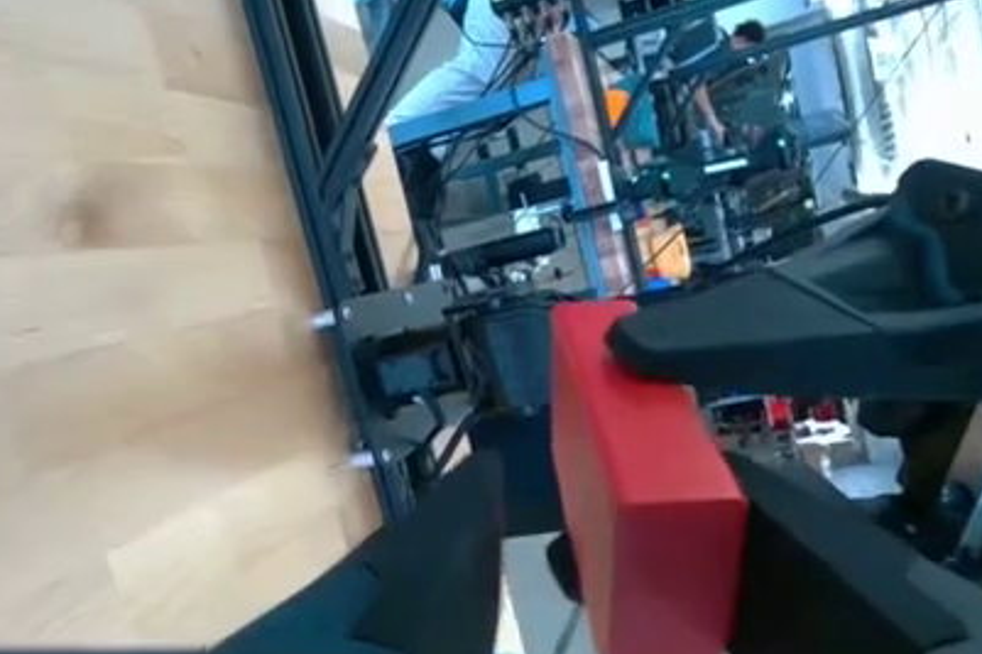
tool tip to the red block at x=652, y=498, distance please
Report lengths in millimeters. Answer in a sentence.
From the end effector fingertips to the red block at x=652, y=498 it is 17 mm.

